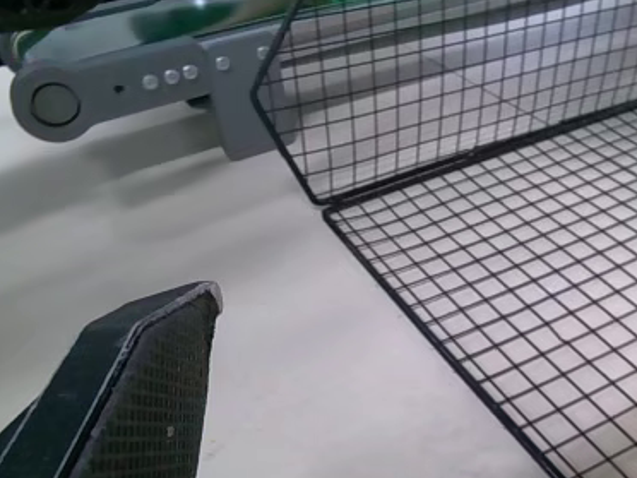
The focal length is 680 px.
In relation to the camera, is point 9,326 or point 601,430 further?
point 9,326

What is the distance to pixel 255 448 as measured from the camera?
0.23 metres

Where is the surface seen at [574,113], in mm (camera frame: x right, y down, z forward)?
(160, -78, 412)

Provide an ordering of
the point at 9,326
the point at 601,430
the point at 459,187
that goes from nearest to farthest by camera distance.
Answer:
the point at 601,430
the point at 9,326
the point at 459,187

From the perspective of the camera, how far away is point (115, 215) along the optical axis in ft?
1.24

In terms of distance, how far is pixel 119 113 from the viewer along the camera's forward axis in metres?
0.37

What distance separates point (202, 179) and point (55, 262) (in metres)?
0.10

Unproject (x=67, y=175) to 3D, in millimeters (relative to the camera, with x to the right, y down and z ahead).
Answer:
(-150, -38, 425)

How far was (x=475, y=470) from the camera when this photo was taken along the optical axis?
20.9cm

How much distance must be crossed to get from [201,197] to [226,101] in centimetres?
5.7

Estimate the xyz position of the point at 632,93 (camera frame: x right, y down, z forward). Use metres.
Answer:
(0.204, -0.095, 0.426)

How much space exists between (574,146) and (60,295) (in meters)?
0.28

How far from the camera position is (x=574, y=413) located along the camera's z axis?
0.22m

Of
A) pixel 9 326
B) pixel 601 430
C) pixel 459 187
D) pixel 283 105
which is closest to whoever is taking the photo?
pixel 601 430

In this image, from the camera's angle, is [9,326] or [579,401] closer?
[579,401]

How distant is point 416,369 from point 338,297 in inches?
2.21

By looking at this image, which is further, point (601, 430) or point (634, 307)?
point (634, 307)

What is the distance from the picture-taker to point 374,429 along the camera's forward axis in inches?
8.97

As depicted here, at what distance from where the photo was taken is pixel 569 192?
1.121 feet

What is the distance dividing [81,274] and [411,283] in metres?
0.16

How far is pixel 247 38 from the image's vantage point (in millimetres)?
386

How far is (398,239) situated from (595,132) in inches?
6.16

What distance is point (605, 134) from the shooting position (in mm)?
390
